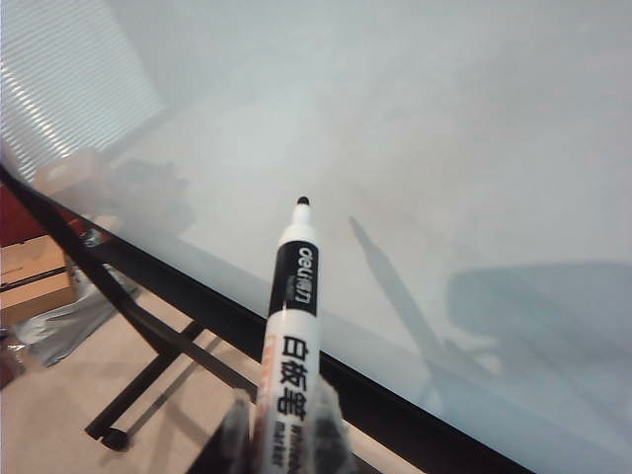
Where along the depth axis is the caster at x=114, y=434, counting from the camera?
~123cm.
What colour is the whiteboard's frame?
The whiteboard's frame is black.
What's the range from the camera to the pen at x=291, y=327?
~11cm.
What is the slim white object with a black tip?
A whiteboard marker.
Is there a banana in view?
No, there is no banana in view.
